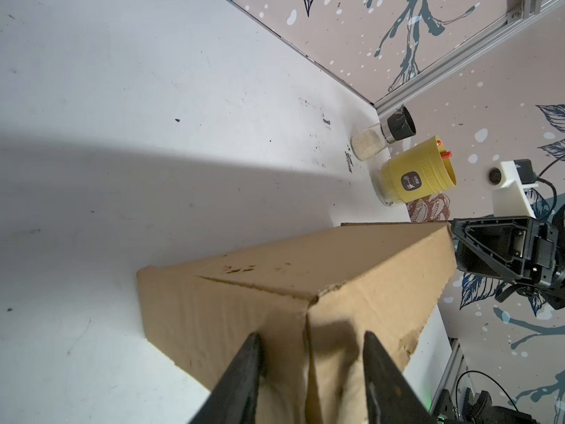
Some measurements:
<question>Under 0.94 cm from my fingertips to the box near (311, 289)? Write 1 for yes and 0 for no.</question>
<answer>0</answer>
